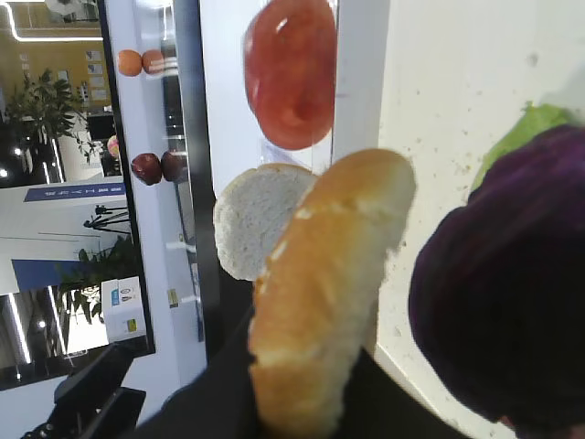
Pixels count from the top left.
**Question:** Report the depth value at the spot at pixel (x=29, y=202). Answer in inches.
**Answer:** 142.1 inches.

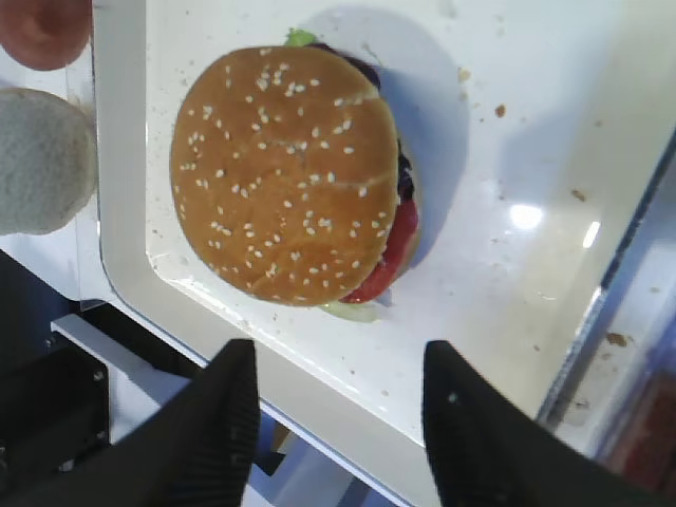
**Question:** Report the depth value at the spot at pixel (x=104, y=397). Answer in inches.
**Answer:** 18.4 inches.

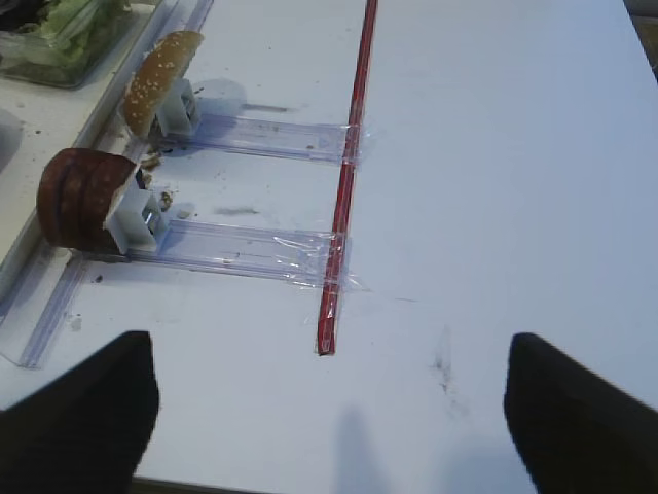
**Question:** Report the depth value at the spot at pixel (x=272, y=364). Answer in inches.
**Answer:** 11.5 inches.

